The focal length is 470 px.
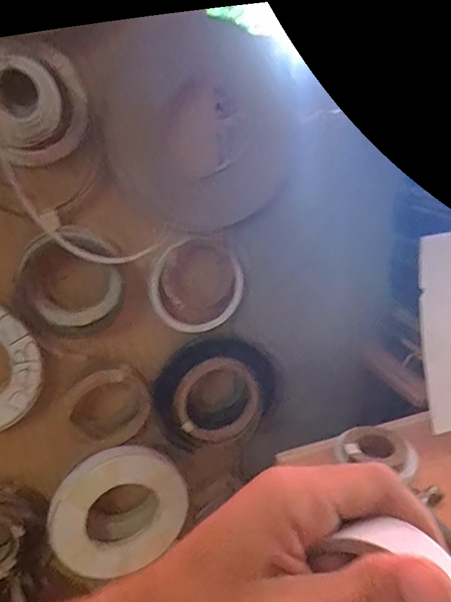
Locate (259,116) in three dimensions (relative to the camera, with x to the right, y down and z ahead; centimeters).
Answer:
(6.7, -36.8, 94.0)

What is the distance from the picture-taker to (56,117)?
0.766 metres

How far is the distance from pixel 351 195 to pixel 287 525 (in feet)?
3.172

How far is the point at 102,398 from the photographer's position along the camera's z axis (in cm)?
93.8

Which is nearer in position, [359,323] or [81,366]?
[81,366]

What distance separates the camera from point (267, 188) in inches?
38.58

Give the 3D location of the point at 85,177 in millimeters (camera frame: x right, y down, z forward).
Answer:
(-256, -226, 860)

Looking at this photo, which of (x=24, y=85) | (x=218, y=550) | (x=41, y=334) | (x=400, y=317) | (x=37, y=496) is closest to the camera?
(x=218, y=550)

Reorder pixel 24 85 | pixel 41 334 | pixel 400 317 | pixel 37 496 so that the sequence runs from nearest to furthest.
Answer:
pixel 24 85
pixel 41 334
pixel 37 496
pixel 400 317

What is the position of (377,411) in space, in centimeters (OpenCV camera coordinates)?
(35.1, 25.5, 108.8)

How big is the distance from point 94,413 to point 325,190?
26.77 inches

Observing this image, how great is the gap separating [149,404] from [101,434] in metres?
0.114

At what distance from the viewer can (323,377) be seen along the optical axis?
109.8 centimetres

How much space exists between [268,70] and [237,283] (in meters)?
0.428

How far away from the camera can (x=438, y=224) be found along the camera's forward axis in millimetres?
1066

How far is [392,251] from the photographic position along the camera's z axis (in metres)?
1.084

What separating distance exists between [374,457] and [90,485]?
545 mm

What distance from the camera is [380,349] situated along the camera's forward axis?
109.4 cm

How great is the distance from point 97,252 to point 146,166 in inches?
7.28

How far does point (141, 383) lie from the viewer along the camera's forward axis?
96.8cm

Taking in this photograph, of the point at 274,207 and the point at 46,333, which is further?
the point at 274,207

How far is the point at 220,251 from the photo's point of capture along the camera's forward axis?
0.968 metres

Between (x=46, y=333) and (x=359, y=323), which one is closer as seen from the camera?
(x=46, y=333)
